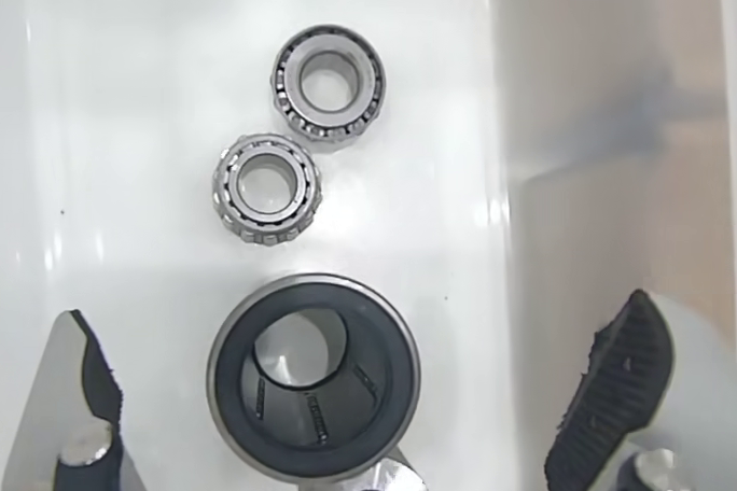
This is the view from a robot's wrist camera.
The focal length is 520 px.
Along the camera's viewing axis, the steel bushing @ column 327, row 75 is 18 cm out.
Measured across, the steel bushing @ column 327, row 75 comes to 4 cm.
